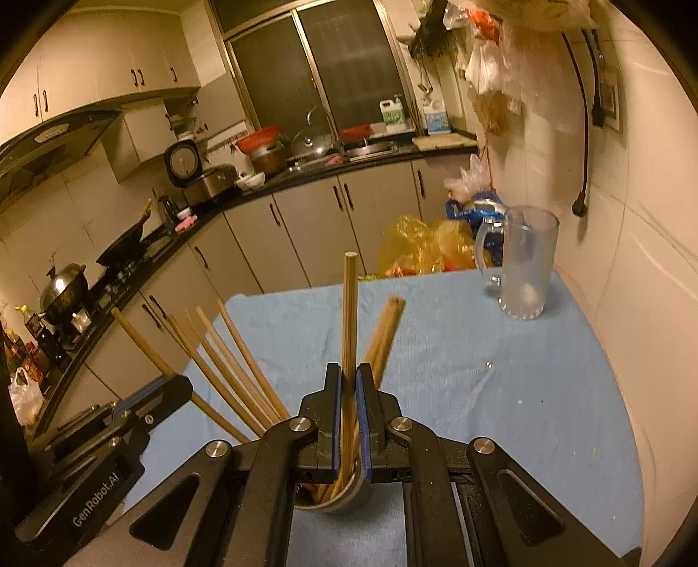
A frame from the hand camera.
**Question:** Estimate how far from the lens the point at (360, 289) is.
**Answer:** I'd estimate 48.9 centimetres.

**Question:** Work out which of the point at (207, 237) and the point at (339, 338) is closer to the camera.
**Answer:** The closer one is the point at (339, 338).

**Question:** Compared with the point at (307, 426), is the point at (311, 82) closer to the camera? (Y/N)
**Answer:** N

